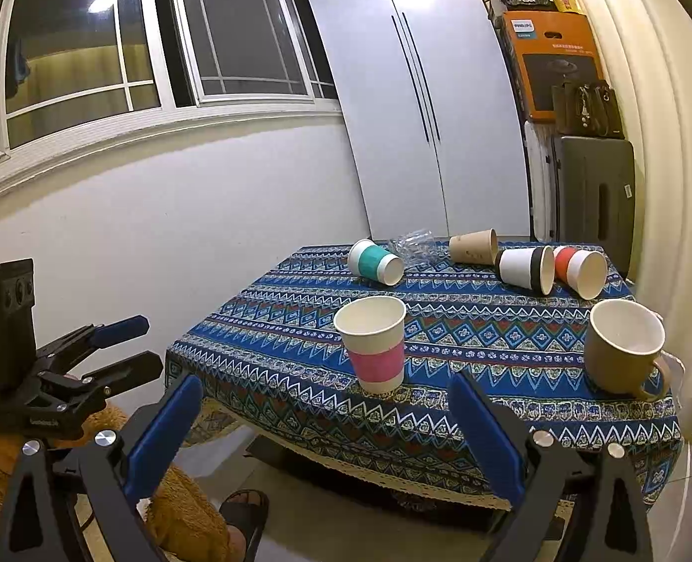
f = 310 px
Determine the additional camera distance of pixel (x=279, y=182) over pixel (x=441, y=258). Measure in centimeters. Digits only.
63.3
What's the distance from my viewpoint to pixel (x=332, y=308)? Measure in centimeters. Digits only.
52.9
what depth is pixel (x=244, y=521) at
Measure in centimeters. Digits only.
48.6
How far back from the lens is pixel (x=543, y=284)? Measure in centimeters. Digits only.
39.5
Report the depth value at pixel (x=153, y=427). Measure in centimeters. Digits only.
7.1
